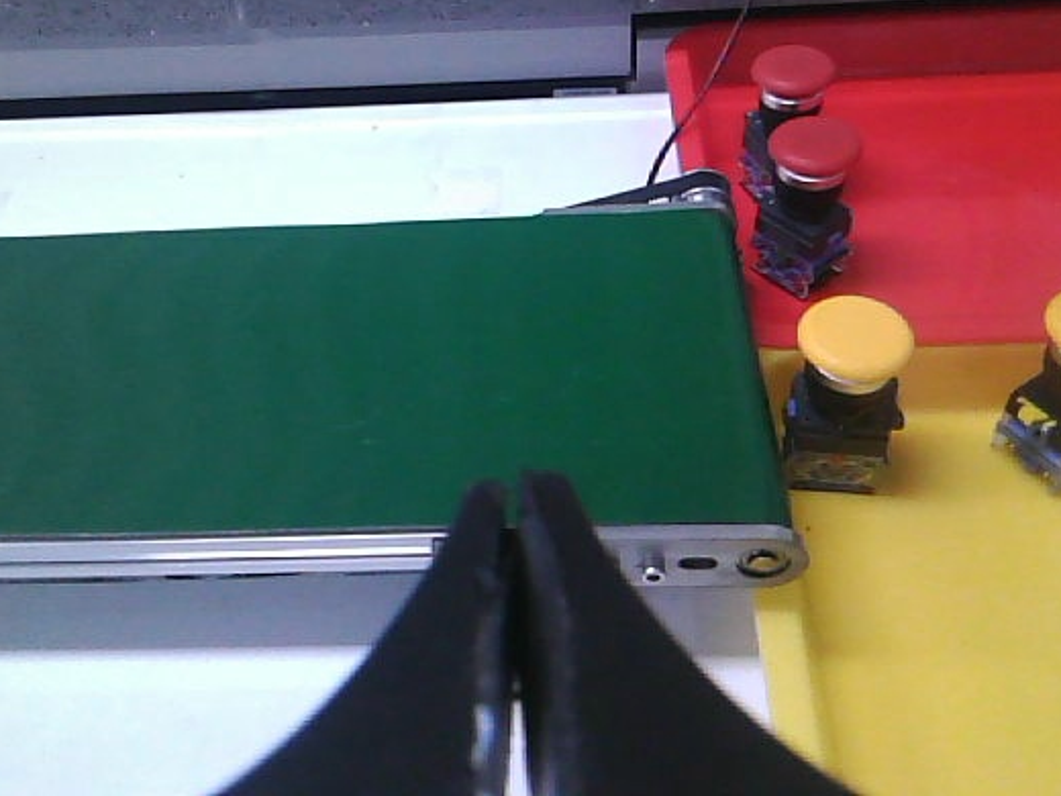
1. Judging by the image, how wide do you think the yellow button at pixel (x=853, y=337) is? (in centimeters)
3.6 cm
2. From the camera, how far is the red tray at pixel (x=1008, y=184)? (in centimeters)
50.2 cm
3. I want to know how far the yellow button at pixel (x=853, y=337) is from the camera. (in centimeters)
34.0 cm
